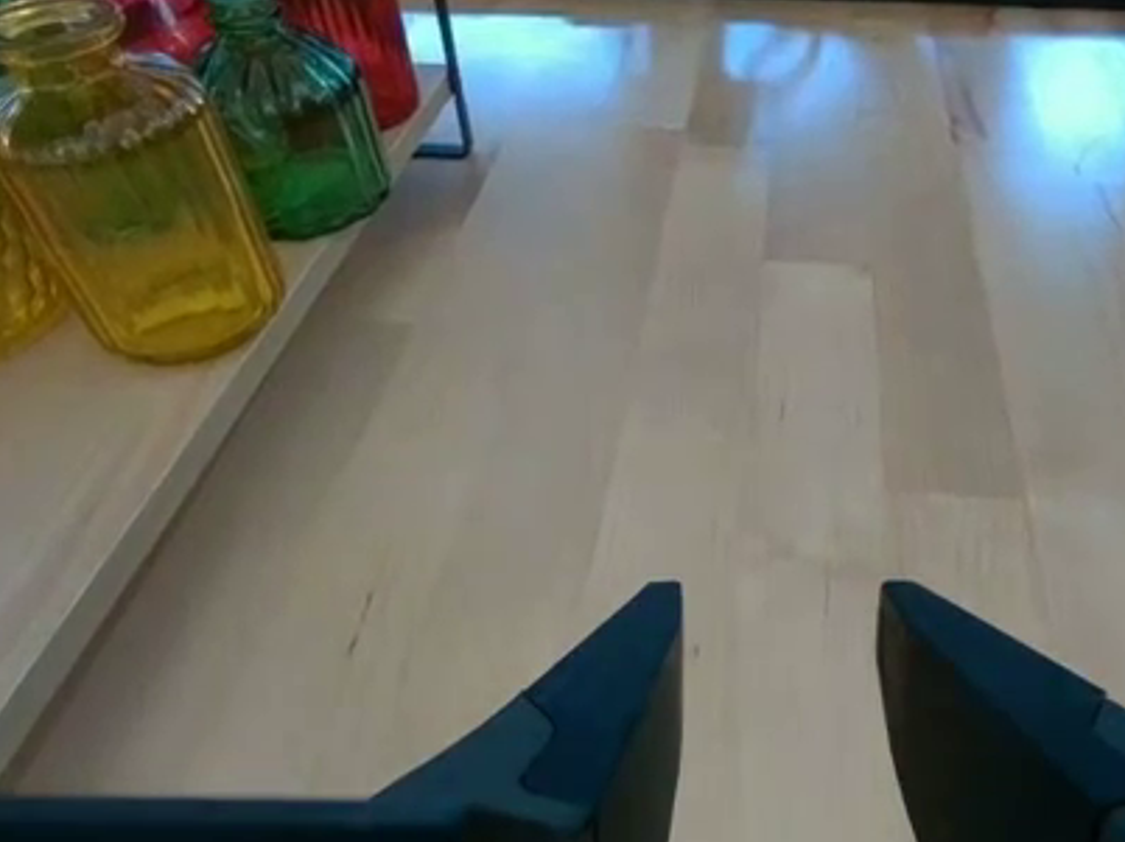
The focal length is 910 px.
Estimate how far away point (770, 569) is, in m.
0.29
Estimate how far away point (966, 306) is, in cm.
37.8
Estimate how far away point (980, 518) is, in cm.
30.1
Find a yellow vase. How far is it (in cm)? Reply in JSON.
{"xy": [99, 124], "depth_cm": 24.1}
